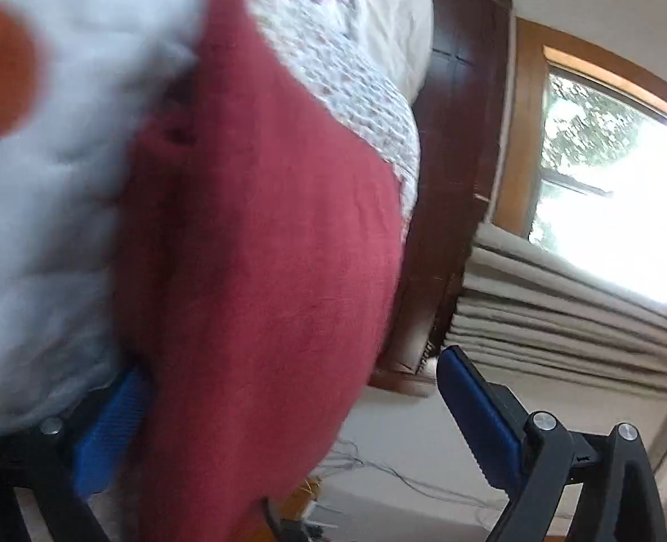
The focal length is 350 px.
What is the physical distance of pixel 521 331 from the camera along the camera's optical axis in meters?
1.142

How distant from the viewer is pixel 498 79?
118.6cm

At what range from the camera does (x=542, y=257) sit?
1.099 meters

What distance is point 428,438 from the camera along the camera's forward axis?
4.374 feet

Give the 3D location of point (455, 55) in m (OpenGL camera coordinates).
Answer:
(0.547, 0.897, -1.195)

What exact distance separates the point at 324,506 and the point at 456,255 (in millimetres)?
1337

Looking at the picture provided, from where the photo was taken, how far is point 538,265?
111.3 centimetres

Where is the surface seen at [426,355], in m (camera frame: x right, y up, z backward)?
(0.364, -0.329, -1.284)

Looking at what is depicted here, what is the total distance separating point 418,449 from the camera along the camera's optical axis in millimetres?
1340

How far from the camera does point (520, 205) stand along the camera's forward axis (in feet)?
4.217

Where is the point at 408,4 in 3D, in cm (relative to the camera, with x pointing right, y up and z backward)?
(26.0, 81.4, -82.0)

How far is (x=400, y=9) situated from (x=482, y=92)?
57.9 centimetres

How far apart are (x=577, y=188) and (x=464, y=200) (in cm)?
63.8

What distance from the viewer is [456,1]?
116.5 centimetres

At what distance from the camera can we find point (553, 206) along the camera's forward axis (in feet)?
4.258

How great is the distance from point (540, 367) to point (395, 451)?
707 millimetres

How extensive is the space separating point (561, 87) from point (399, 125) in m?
1.459

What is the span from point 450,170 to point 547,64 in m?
0.825
